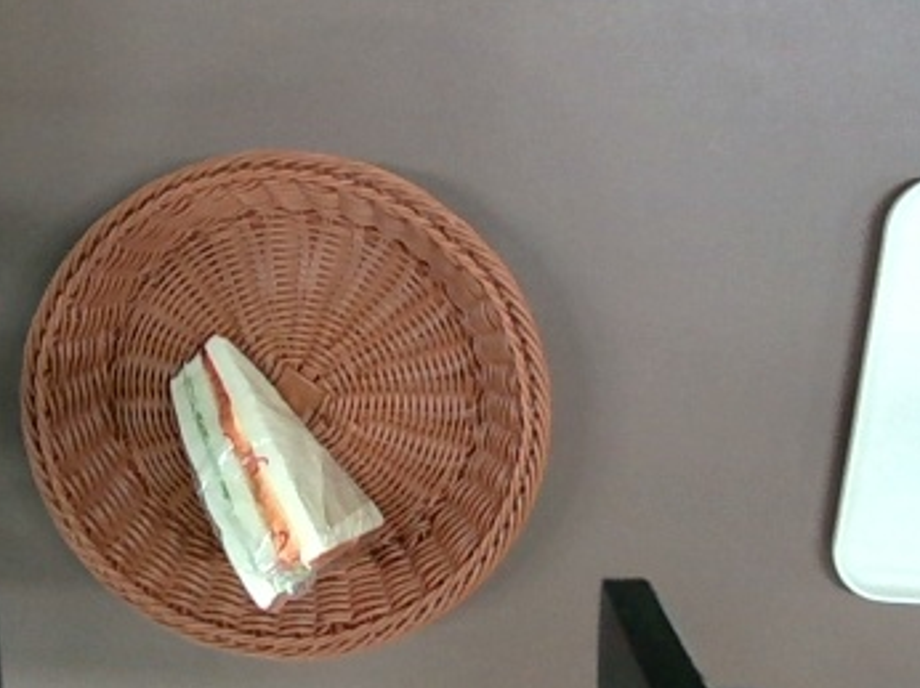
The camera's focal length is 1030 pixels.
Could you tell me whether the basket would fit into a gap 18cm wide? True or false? false
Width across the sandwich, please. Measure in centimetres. 7.1cm
